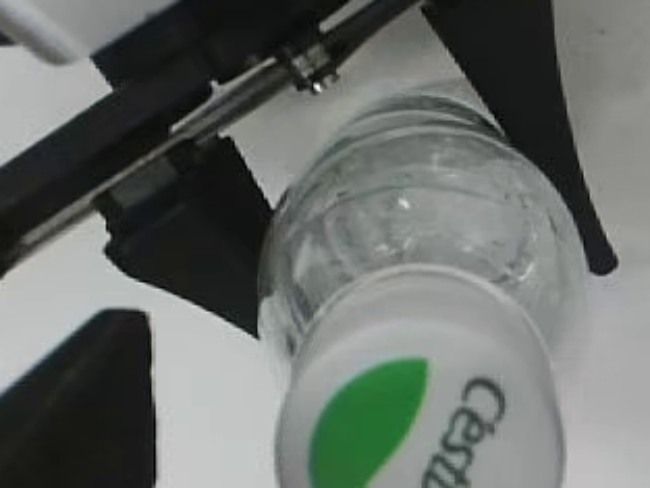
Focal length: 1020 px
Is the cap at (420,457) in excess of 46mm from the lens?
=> Yes.
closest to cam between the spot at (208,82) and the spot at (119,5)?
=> The spot at (119,5).
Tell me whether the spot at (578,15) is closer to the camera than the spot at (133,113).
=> No.
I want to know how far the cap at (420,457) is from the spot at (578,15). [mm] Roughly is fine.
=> 190mm.
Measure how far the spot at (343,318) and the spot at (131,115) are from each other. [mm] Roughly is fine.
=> 96mm.
